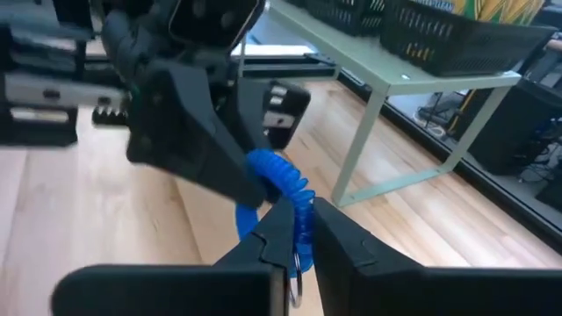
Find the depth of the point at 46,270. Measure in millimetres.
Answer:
217
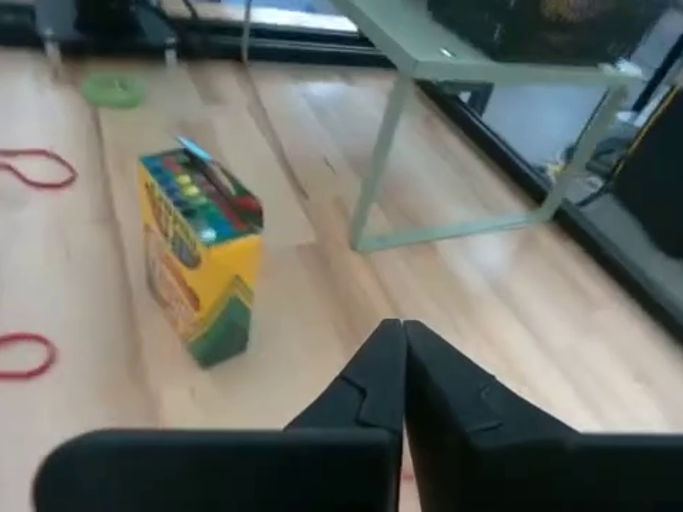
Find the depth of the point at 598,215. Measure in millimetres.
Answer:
2145
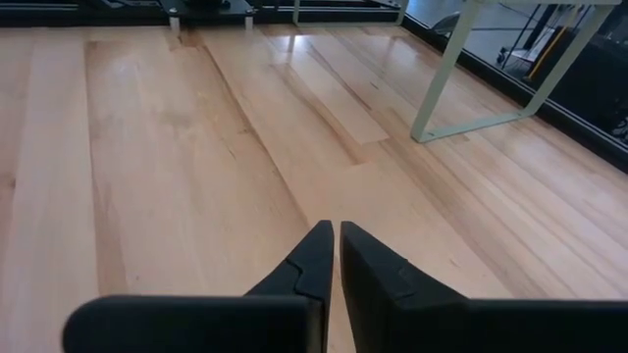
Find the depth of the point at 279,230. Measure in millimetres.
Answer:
233
